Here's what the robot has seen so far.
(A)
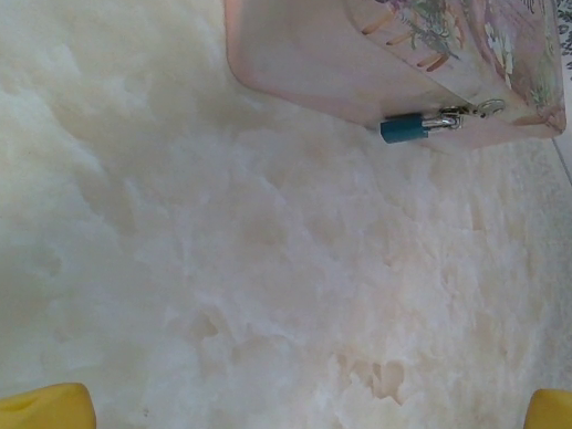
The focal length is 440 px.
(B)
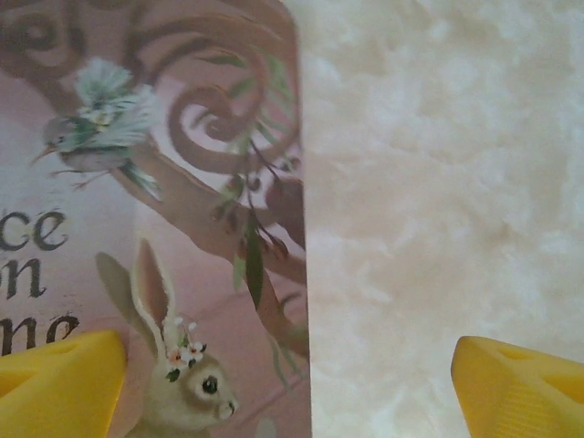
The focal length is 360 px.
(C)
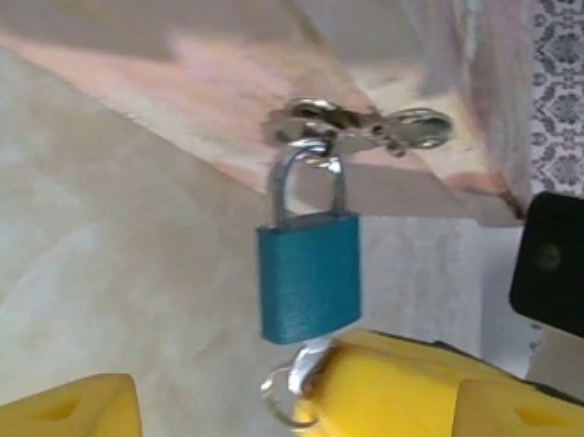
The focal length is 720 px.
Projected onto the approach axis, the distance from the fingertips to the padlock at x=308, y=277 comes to 5.3cm.
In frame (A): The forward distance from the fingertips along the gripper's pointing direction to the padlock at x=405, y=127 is 19.7cm.
